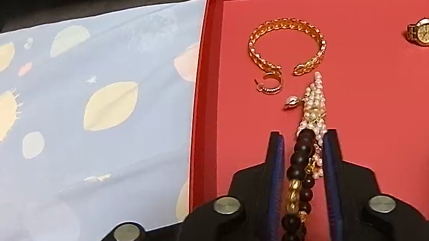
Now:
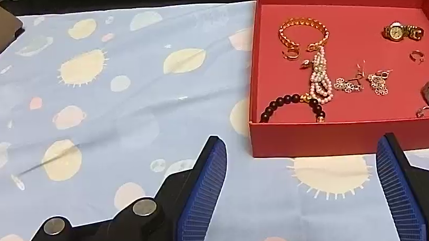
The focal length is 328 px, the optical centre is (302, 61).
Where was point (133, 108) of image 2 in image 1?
[46, 187]
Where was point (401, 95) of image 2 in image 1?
out of view
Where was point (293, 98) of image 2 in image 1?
hidden
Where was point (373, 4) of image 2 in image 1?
out of view
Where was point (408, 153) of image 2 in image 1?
out of view
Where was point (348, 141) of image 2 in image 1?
out of view
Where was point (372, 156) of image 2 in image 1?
out of view
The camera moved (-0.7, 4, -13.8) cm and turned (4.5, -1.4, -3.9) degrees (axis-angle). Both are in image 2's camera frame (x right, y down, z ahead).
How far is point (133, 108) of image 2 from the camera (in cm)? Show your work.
In image 1: (46, 187)
Lens distortion: too large to triangulate
Depth by eye ≈ 29.5 cm
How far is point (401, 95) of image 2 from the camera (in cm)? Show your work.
In image 1: out of view, so can't triangulate
Depth by eye ≈ 32.9 cm
